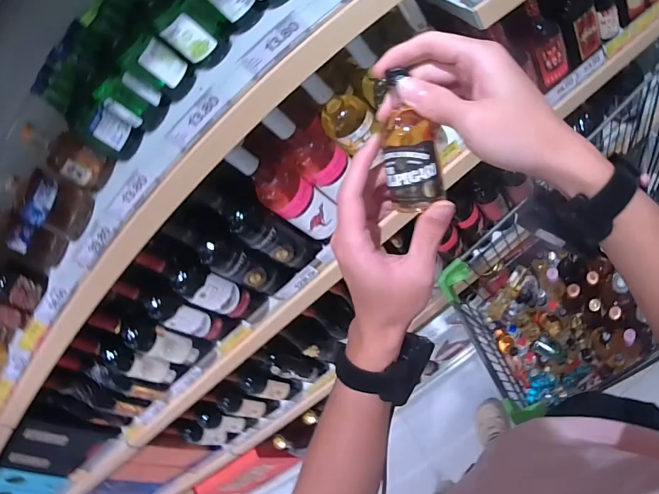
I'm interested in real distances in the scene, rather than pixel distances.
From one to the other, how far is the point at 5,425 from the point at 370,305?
102.1cm

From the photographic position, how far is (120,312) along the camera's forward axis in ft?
2.534

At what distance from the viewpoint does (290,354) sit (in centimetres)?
108.9

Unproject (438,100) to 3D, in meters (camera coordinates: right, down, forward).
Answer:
(0.070, -0.097, 0.269)

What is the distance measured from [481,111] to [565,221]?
0.323 ft

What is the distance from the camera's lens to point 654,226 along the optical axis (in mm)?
226

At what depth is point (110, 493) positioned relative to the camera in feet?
4.533

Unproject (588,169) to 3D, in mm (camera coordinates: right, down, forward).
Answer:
(161, -50, 236)

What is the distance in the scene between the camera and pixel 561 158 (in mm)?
236

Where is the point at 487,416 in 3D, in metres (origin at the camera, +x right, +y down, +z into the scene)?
(0.526, 0.573, 1.330)

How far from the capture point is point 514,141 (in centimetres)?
23.9

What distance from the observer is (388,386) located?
1.215 ft

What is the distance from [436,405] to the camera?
1572 millimetres

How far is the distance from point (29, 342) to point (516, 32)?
104.1 cm

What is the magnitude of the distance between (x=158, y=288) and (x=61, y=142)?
323mm

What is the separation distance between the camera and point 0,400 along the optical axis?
72.5 centimetres
